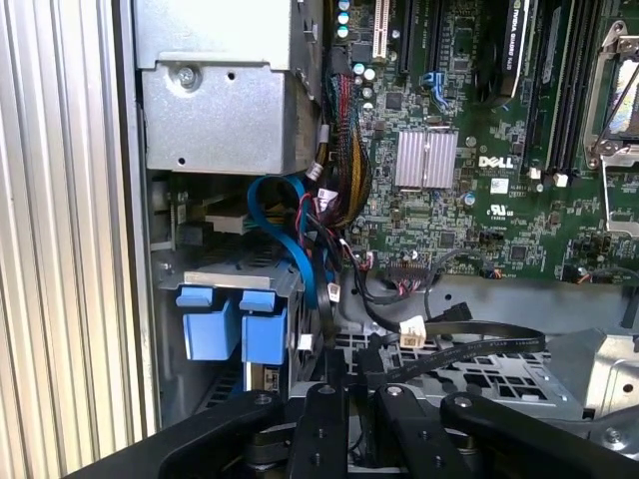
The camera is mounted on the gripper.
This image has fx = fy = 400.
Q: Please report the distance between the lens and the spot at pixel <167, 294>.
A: 0.210 m.
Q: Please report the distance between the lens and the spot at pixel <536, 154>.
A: 0.279 m.
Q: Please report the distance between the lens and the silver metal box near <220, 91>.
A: 0.167 m.
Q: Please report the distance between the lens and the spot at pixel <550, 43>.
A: 0.266 m.
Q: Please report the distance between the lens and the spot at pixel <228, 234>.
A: 0.254 m.
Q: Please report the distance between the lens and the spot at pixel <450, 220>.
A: 0.314 m.
